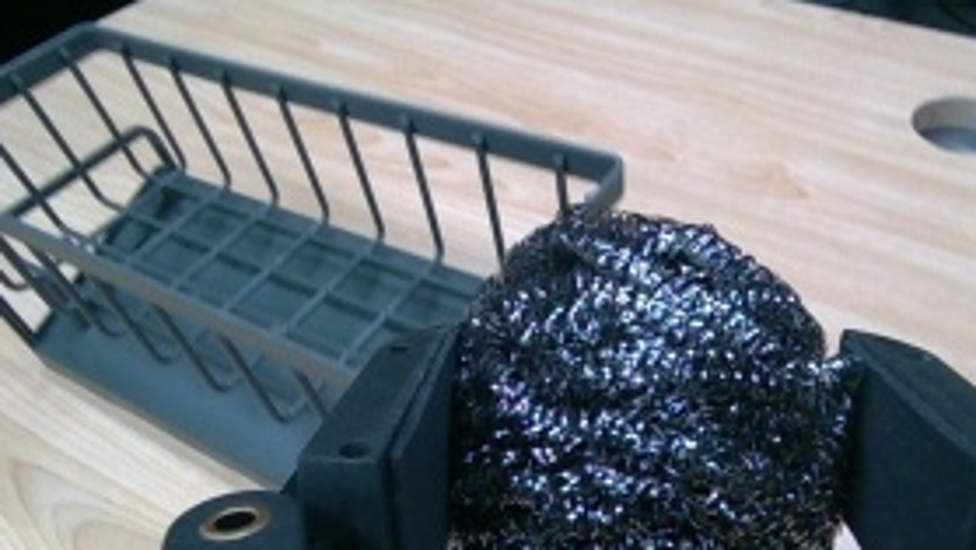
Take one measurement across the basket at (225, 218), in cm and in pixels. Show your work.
Actual span ≈ 12.8 cm
Opposite edges: (176, 433), (265, 73)
Span in the image = √((265 - 176)² + (433 - 73)²) = 371 px
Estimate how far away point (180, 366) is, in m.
0.274
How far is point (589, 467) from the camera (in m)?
0.080
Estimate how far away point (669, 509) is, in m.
0.080
